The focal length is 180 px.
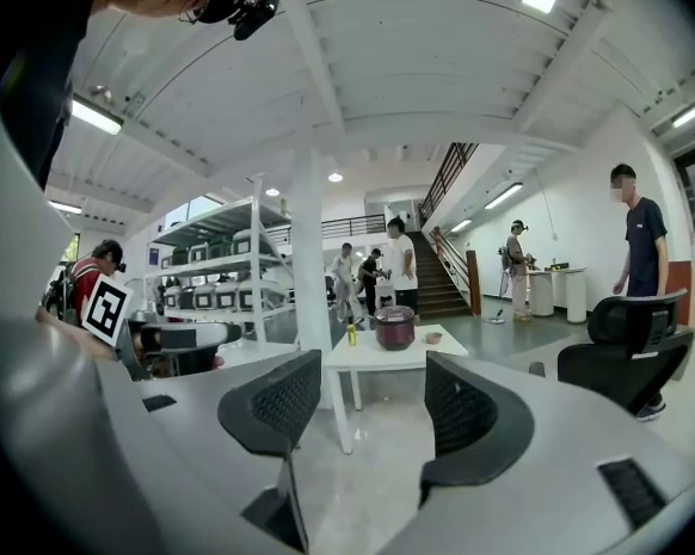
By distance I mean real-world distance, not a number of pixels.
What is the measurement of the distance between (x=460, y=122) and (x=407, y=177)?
21.568 ft

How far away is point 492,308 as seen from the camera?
3.107m

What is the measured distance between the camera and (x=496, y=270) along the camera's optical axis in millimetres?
3773

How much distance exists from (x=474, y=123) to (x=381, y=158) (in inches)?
258.78

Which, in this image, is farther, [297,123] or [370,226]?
[370,226]

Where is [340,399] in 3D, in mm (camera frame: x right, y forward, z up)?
(-56, 1037, -773)

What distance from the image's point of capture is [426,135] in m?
1.452

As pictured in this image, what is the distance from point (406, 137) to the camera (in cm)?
153.4

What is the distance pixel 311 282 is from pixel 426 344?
1.050 m

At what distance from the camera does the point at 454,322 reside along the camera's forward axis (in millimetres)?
2836

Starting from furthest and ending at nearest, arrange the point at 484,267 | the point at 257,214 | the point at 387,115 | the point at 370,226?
the point at 370,226 > the point at 484,267 > the point at 387,115 > the point at 257,214

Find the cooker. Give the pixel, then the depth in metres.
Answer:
(395, 327), 0.963 metres

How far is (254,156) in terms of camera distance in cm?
179.2

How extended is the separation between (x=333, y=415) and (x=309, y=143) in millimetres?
2676

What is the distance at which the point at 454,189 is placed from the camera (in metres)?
3.197

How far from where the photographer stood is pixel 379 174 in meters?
7.311

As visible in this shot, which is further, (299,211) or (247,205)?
(299,211)

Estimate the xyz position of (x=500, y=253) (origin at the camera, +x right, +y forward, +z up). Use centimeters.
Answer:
(242.9, 225.7, 35.5)
